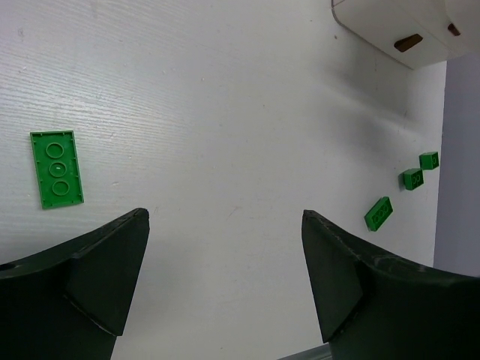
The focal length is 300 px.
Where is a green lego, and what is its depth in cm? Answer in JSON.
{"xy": [54, 146], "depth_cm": 24.9}
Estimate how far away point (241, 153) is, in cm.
36.2
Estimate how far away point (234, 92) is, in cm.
35.4
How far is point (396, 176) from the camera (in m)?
0.56
